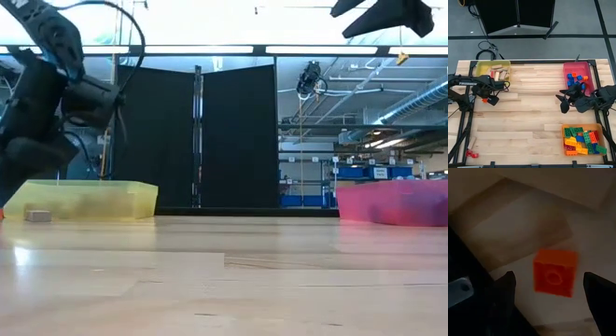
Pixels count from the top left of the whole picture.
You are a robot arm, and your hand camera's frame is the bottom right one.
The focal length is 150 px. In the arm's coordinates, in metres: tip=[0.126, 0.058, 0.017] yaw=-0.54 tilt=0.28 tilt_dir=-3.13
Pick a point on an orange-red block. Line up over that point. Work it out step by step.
Orange-red block: pixel (556, 272)
Spot straight below the gripper: (552, 276)
Error right in the picture ≈ 0.002 m
Error up in the picture ≈ 0.004 m
Picture right, in the arm's axes = (cos(yaw), sin(yaw)) = (cos(-0.54), sin(-0.54)) = (0.858, -0.514)
Picture up, in the arm's axes = (-sin(yaw), cos(yaw)) = (0.514, 0.858)
Move = error right · picture right + error up · picture up = 0.002 · (0.858, -0.514) + 0.004 · (0.514, 0.858) = (0.004, 0.002) m
New position = tip + move = (0.126, 0.058) + (0.004, 0.002) = (0.130, 0.060) m
Distance to move = √(0.004² + 0.002²) = 0.004 m
Already lined up (within 0.02 m)? 0.004 < 0.02, so yes
